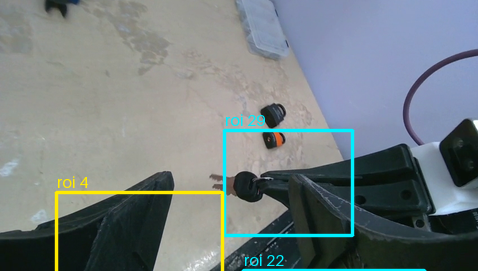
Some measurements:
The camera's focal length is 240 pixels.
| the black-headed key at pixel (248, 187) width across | 2.1 cm |
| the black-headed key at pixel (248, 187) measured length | 3.0 cm |
